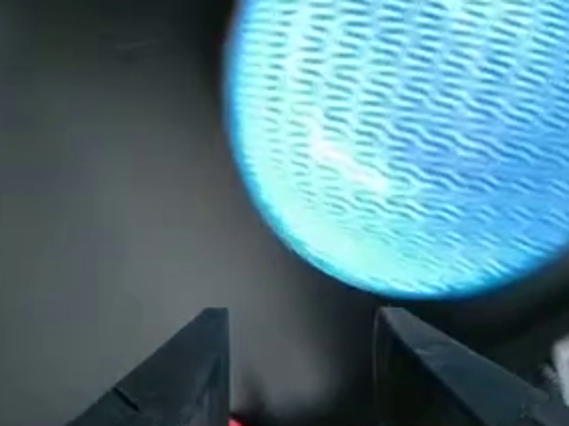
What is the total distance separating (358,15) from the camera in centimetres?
16.4

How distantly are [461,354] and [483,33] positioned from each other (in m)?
0.109

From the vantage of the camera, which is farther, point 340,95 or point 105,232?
point 105,232

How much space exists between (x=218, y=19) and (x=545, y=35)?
0.300ft

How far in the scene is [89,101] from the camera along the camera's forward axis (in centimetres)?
19.8

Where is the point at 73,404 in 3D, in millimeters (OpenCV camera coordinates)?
(-76, 69, 230)

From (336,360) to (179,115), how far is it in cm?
10.7

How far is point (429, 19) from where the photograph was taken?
0.548 ft

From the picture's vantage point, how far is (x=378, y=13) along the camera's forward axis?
16.5cm

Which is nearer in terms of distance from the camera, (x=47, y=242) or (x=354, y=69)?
(x=354, y=69)

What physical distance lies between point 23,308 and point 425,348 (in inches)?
6.54

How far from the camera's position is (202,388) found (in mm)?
74

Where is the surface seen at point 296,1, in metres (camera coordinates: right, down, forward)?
(0.003, -0.052, 0.161)

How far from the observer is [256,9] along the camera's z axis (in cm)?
16.2

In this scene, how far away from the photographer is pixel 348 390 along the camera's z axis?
24.7 cm

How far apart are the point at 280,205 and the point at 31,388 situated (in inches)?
4.74

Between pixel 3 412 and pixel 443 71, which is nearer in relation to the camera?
pixel 443 71

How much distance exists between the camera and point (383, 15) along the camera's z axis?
165 millimetres

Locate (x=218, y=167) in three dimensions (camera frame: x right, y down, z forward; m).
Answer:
(-0.022, -0.015, 0.212)

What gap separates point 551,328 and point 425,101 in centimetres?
11.9

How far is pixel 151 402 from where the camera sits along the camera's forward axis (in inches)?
2.75
